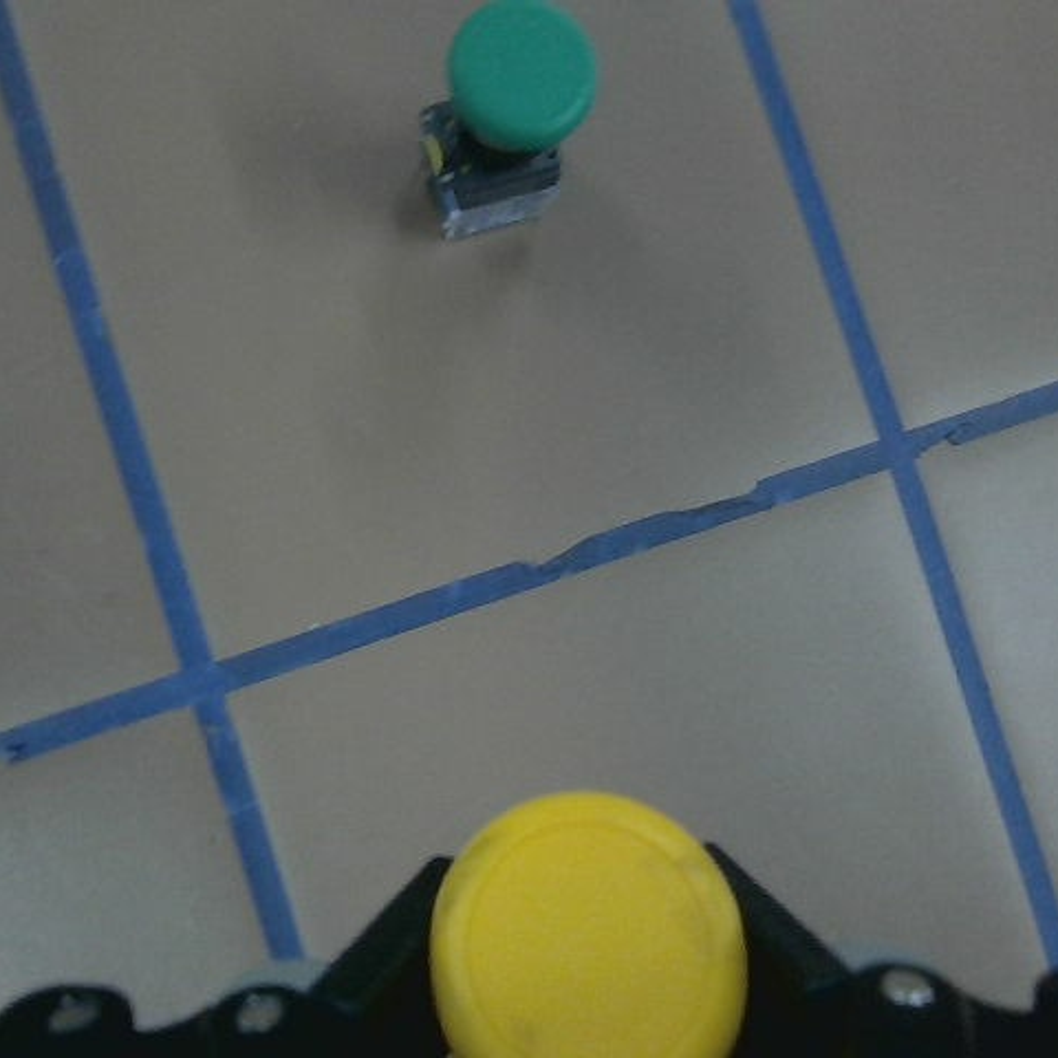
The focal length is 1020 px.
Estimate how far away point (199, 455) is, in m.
0.313
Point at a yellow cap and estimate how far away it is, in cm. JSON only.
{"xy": [585, 926], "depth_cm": 12.0}
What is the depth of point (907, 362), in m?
0.349
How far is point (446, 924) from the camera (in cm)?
12.3
